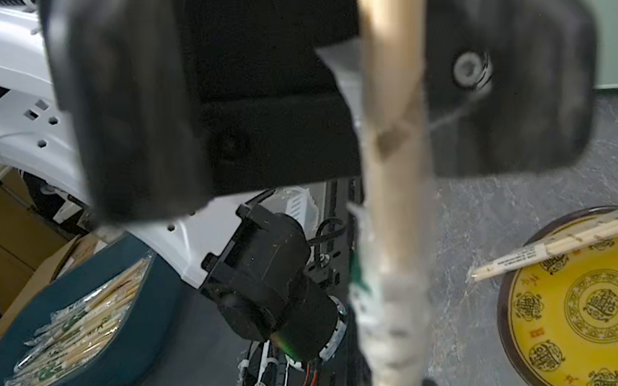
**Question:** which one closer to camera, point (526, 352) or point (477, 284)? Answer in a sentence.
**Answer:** Between point (526, 352) and point (477, 284), the one closer to the camera is point (526, 352).

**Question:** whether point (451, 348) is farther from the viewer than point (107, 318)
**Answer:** nope

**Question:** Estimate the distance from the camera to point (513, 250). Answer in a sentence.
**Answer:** Looking through the camera, point (513, 250) is about 414 millimeters away.

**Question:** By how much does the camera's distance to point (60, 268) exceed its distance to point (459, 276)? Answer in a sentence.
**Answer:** The offset in depth of point (60, 268) relative to point (459, 276) is 813 millimeters.

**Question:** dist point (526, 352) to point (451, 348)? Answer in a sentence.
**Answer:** distance from point (526, 352) to point (451, 348) is roughly 70 millimeters

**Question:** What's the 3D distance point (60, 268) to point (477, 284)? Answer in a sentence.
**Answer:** The distance of point (60, 268) from point (477, 284) is about 1089 millimeters.

